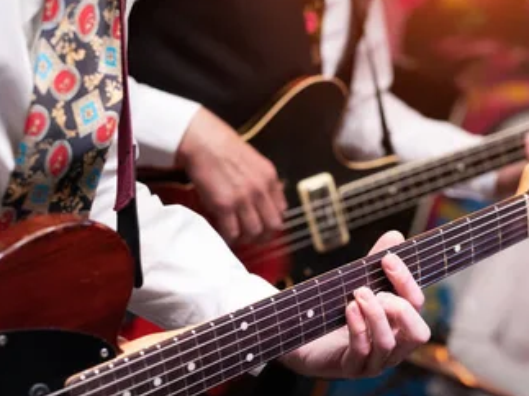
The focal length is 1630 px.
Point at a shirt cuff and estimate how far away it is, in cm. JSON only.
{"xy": [159, 123], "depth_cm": 198.8}
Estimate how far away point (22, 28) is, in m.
1.619
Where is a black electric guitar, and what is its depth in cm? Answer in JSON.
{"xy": [395, 192], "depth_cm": 222.8}
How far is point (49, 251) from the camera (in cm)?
162.5
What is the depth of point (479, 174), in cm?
229.4
